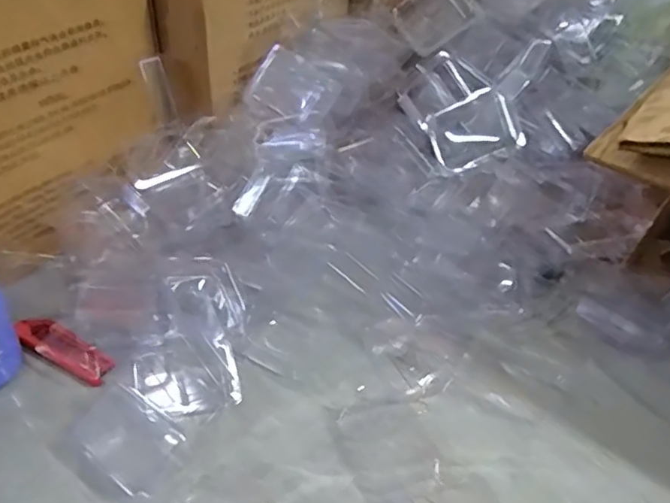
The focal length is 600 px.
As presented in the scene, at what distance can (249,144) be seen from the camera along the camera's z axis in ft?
2.081

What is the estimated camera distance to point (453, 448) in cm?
48.8

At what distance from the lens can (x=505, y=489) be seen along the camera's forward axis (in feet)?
1.516

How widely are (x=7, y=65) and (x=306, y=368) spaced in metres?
0.386

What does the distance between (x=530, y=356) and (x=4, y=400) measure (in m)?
0.474

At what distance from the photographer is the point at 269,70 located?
2.211ft

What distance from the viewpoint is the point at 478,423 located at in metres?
0.510

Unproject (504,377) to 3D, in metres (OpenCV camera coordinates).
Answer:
(0.147, 0.113, 0.548)

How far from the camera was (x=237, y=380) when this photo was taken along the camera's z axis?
0.511 metres

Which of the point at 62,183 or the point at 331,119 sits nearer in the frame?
the point at 62,183

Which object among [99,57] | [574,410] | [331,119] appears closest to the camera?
[574,410]

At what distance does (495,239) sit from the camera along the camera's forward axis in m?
0.654

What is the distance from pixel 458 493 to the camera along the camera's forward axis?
0.454m

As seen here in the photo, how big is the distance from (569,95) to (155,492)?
63.7 centimetres

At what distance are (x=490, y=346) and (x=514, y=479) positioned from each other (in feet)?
0.434

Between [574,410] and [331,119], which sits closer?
[574,410]

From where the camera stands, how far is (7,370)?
0.496 metres

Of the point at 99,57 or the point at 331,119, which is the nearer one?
the point at 99,57

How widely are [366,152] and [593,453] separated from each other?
16.22 inches

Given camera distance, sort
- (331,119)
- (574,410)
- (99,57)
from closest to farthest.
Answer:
(574,410) → (99,57) → (331,119)

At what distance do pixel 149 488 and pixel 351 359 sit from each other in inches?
8.29

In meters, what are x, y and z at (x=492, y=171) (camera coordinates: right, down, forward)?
(0.170, -0.087, 0.691)

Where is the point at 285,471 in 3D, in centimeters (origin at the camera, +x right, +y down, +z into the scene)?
(-4.1, 17.0, 45.4)
